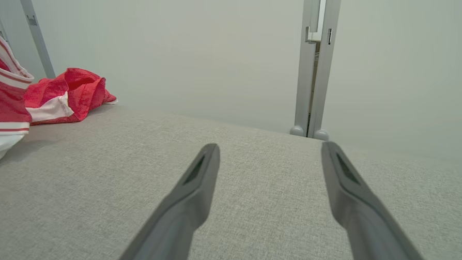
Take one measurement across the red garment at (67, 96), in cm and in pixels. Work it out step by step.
Real size ≈ 8.2 cm
Edges: (59, 75), (77, 121)
Apparent size = √((77 - 59)² + (121 - 75)²) = 49 px
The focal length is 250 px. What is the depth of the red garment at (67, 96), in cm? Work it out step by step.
Depth = focal length · real size / apparent size = 250 · 8.2 / 49 = 41.8 cm
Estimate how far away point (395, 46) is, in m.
0.553
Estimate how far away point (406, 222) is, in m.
0.244
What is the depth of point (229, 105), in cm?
76.4
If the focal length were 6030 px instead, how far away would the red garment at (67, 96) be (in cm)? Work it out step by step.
Depth = focal length · real size / apparent size = 6030 · 8.2 / 49 = 1009.1 cm
